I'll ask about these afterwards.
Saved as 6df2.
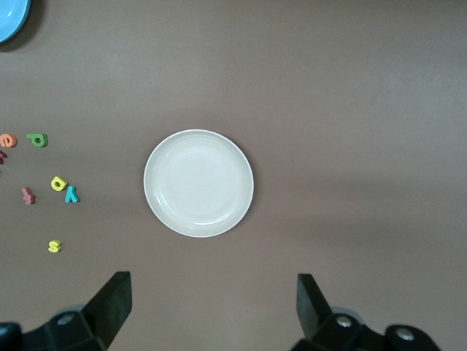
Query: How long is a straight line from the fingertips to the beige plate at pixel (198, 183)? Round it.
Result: Around 37 cm
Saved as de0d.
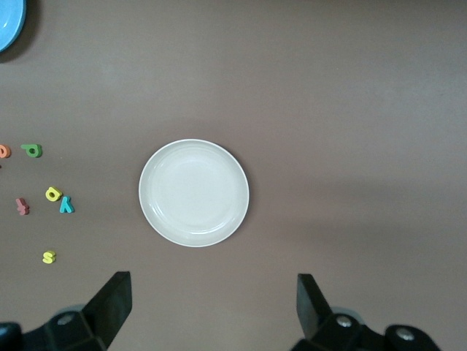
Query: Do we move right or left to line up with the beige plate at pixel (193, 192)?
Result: Left
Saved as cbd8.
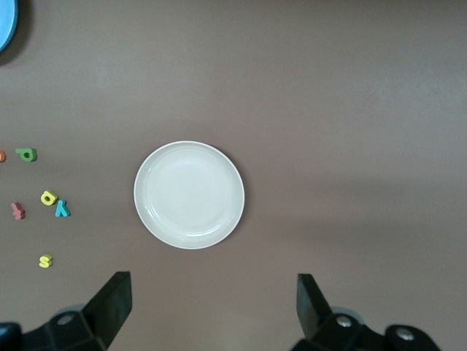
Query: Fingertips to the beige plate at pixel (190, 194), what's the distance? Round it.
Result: Around 37 cm
